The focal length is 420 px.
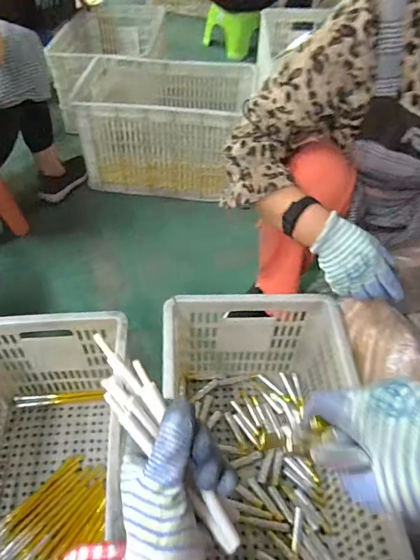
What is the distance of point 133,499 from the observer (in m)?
0.279

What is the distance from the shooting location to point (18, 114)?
4.092 ft

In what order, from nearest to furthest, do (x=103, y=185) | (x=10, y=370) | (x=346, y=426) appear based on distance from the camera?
(x=346, y=426) < (x=10, y=370) < (x=103, y=185)

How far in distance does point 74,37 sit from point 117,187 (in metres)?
0.771

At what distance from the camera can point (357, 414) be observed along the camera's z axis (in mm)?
298

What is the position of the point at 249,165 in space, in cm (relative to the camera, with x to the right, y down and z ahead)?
(6.2, -18.0, 69.1)

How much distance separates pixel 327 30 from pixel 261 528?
80.1 centimetres

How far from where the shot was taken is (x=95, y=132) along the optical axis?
4.202 ft

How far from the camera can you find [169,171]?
4.410ft

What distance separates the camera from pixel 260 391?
2.962 ft

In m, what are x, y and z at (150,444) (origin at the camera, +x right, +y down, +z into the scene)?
(-0.042, 0.119, 0.292)

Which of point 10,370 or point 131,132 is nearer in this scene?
point 10,370

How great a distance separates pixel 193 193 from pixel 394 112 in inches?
30.82

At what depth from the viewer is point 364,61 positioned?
0.635 metres

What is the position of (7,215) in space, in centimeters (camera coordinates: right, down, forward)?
(-60.9, -19.2, 125.0)

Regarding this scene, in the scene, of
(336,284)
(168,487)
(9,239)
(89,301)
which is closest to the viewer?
(168,487)

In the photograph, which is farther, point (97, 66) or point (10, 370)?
point (97, 66)

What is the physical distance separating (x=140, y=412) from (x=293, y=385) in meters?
0.668

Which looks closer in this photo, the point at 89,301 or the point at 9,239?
the point at 89,301

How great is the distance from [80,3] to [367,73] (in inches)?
59.91

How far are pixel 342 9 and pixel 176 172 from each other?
30.16 inches

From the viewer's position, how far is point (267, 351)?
2.869ft

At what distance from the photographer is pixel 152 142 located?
4.210 ft
